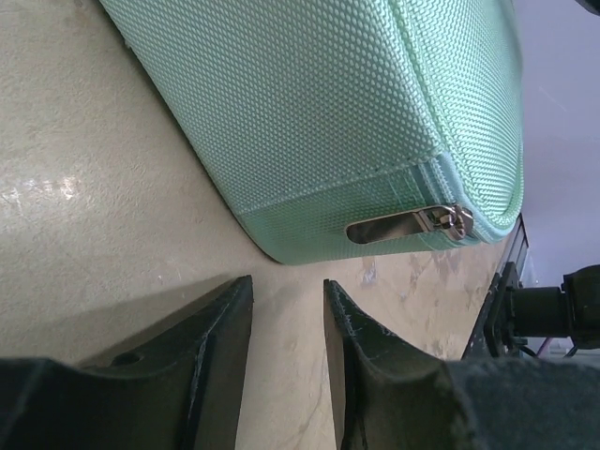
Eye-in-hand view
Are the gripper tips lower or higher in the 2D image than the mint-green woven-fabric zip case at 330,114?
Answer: Lower.
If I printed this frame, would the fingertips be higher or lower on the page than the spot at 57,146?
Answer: Lower.
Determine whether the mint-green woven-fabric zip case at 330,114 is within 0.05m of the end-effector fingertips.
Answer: Nope.
